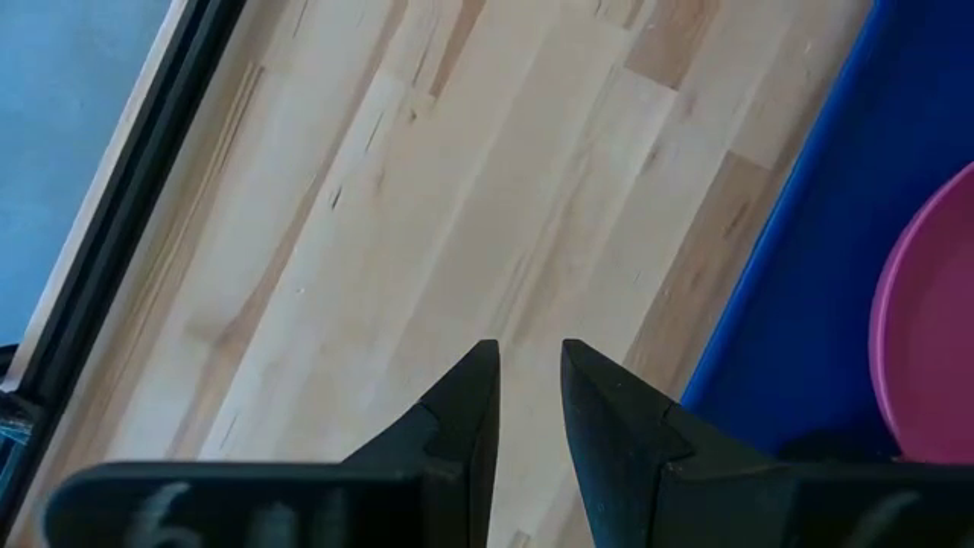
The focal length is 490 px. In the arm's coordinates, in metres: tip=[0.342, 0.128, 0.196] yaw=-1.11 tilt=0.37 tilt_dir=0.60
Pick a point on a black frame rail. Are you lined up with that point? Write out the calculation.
Black frame rail: pixel (207, 22)
Going straight down, the gripper lands at: (526, 314)
Gap right in the picture ~ -0.201 m
Gap up in the picture ~ 0.188 m
Picture right, in the arm's axes = (cos(yaw), sin(yaw)) = (cos(-1.11), sin(-1.11)) = (0.445, -0.896)
Picture up, in the arm's axes = (-sin(yaw), cos(yaw)) = (0.896, 0.445)
Move = gap right * picture right + gap up * picture up = -0.201 * (0.445, -0.896) + 0.188 * (0.896, 0.445) = (0.079, 0.264) m
New position = tip + move = (0.342, 0.128) + (0.079, 0.264) = (0.421, 0.392) m
Distance to move = sqrt(0.079**2 + 0.264**2) = 0.276 m
Lined up (within 0.02 m)? 0.276 >= 0.02, so no
